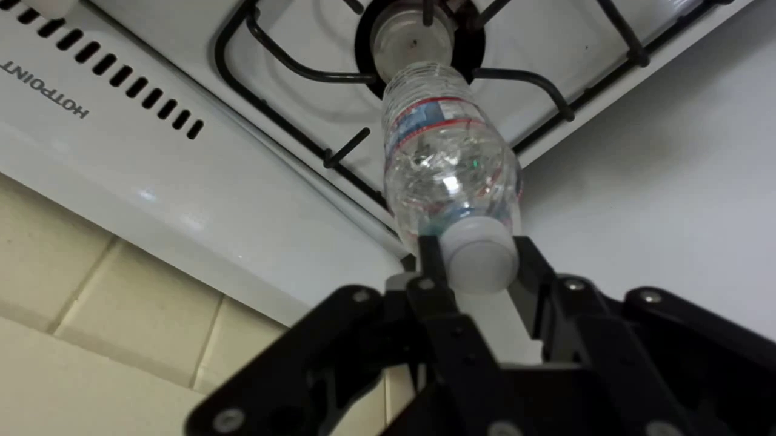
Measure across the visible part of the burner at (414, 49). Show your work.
True size ~ 10.0 cm
Edges: (355, 49), (484, 49)
Size in pixels = 484 - 355 = 129 px
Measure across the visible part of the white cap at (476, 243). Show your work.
True size ~ 2.7 cm
Edges: (471, 217), (488, 292)
Size in pixels = sqrt((488 - 471)**2 + (292 - 217)**2) = 77 px
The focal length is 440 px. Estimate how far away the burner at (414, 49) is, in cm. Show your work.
Depth = focal length * true size / size in pixels = 440 * 10.0 / 129 = 34.1 cm
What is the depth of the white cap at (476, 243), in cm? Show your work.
Depth = focal length * true size / size in pixels = 440 * 2.7 / 77 = 15.4 cm
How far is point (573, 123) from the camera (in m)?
0.364
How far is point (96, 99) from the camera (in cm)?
27.9
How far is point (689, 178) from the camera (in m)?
0.368
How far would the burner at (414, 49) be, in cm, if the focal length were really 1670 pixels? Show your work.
Depth = focal length * true size / size in pixels = 1670 * 10.0 / 129 = 129.5 cm
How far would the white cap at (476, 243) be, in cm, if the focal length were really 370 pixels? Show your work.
Depth = focal length * true size / size in pixels = 370 * 2.7 / 77 = 13.0 cm
